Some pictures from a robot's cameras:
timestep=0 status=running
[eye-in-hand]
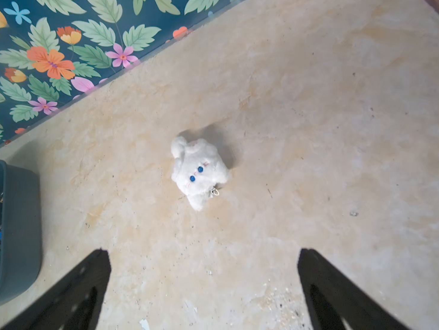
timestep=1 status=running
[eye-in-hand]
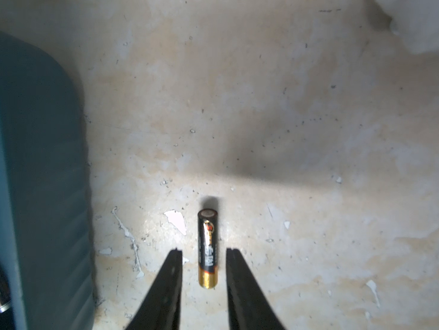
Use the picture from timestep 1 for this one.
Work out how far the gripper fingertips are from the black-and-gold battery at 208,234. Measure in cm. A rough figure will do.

The distance separating the black-and-gold battery at 208,234 from the fingertips is 4 cm.

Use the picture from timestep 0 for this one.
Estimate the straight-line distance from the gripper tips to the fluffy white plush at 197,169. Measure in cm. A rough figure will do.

From the end effector fingertips to the fluffy white plush at 197,169 it is 16 cm.

